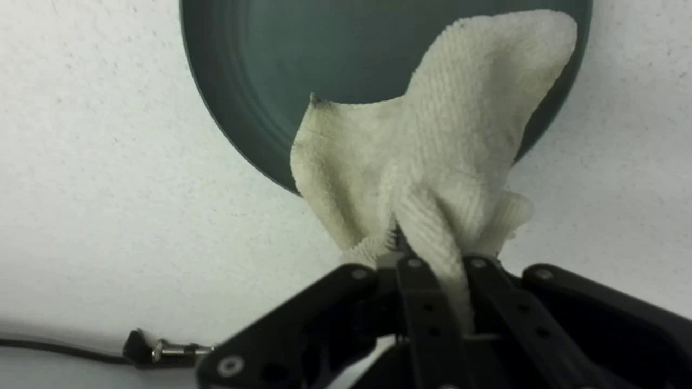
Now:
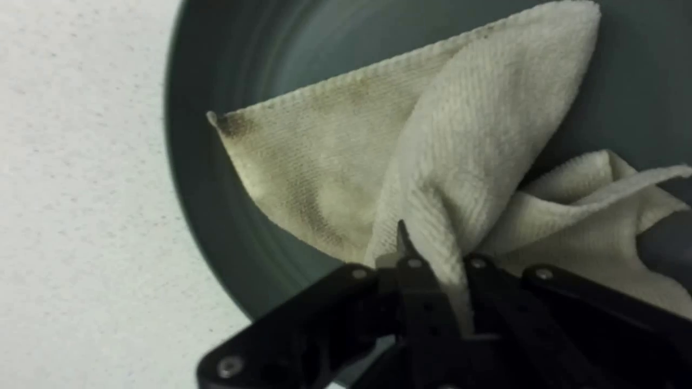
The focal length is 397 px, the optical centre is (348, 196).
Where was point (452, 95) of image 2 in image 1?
moved
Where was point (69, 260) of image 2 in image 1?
[145, 91]
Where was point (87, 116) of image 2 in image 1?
out of view
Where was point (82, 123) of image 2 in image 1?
out of view
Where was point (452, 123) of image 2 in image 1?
moved
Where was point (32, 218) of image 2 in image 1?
[112, 50]
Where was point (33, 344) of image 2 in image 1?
[100, 168]
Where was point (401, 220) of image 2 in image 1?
moved
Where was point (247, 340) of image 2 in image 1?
on the gripper
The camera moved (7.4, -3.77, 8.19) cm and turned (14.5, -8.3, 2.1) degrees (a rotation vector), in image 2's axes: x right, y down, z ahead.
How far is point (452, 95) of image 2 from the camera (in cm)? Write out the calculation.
Same point in image 1: it moved, so can't triangulate
Depth by eye ≈ 14.7 cm
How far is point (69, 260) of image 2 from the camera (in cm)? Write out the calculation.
Same point in image 1: (145, 91)
Lens distortion: small
With the camera's turn undone = (145, 91) rotated by (-14.5, 8.3, -2.1) degrees = (216, 203)
Disparity in x = 216 − 69 = 147 px
Pixels from centre = 216 − 348 = -132 px
Depth = (focal length × move right − pixels from centre × move ahead) ÷ disparity = (397 × 7.4 − (-132) × 8.19) ÷ 147 = (2937.8 − (-1081.08)) ÷ 147 = 4018.88 ÷ 147 = 27.3 cm
